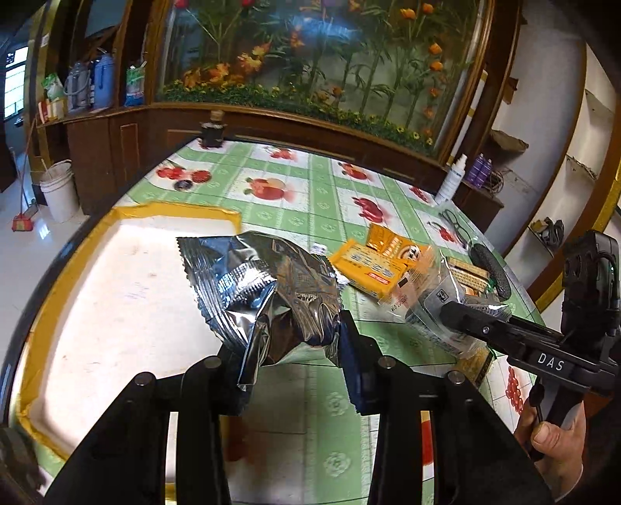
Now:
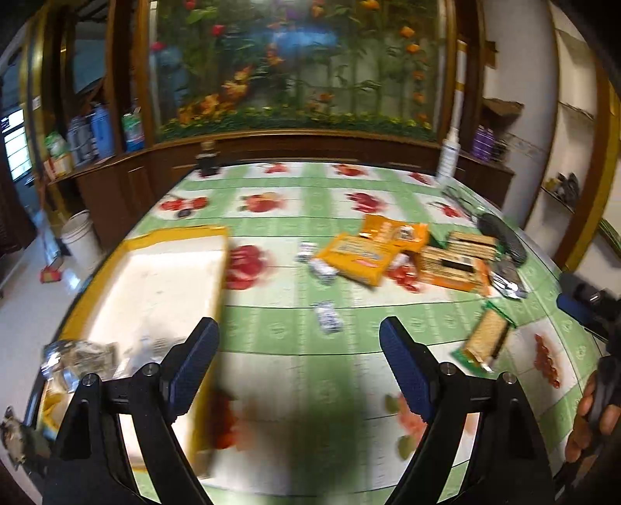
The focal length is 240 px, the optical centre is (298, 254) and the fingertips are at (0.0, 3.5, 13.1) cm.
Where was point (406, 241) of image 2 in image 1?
[413, 261]
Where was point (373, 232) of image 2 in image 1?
[381, 244]
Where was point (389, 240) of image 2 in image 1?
[398, 257]
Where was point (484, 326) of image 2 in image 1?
[471, 353]
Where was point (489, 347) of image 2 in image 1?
[474, 373]
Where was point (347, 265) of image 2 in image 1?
[359, 277]
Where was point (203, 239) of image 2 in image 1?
[209, 221]
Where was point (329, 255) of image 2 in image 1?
[341, 262]
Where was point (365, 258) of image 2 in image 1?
[377, 272]
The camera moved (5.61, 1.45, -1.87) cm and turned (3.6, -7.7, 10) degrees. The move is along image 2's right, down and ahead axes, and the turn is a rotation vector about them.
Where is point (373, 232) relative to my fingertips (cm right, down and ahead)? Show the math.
In image 1: (381, 244)
Lens distortion: small
Without the rotation = (381, 244) rotated by (-3.6, 7.7, -10) degrees = (417, 241)
Disparity in x = 417 - 373 = 44 px
Pixels from centre = 417 - 298 = 119 px
Depth = (focal length × move right - pixels from centre × move ahead) / disparity = (240 × 5.61 - 119 × (-1.87)) / 44 = (1346.4 - (-222.53)) / 44 = 1568.93 / 44 = 35.7 cm
Right of the camera ≈ 11.6 cm
Down from the camera ≈ -3.5 cm
From the fingertips = (right, down, depth) - fingertips = (11.6, -3.5, 35.7) - (0.0, 3.5, 13.1) = (11.6, -7.0, 22.6) cm
Would the fingertips close on that exact spot? no
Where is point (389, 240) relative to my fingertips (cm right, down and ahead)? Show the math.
In image 1: (398, 257)
Lens distortion: small
Without the rotation = (398, 257) rotated by (-3.6, 7.7, -10) degrees = (439, 251)
Disparity in x = 439 - 389 = 50 px
Pixels from centre = 439 - 298 = 141 px
Depth = (focal length × move right - pixels from centre × move ahead) / disparity = (240 × 5.61 - 141 × (-1.87)) / 50 = (1346.4 - (-263.67)) / 50 = 1610.07 / 50 = 32.2 cm
Right of the camera ≈ 13.0 cm
Down from the camera ≈ -2.1 cm
From the fingertips = (right, down, depth) - fingertips = (13.0, -2.1, 32.2) - (0.0, 3.5, 13.1) = (13.0, -5.6, 19.1) cm
Would the fingertips close on that exact spot? no
